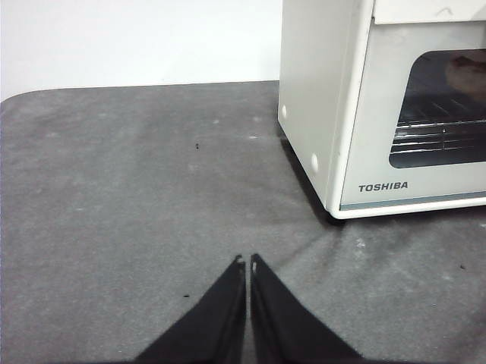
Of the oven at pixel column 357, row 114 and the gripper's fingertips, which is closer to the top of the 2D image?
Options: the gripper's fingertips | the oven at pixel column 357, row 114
the oven at pixel column 357, row 114
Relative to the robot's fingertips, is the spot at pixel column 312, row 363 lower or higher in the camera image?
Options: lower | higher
lower
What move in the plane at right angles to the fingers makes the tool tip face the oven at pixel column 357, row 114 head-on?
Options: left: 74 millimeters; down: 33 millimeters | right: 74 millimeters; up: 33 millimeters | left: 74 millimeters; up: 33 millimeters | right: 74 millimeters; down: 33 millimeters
right: 74 millimeters; up: 33 millimeters
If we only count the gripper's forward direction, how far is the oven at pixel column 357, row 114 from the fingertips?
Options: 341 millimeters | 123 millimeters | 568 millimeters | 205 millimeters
123 millimeters
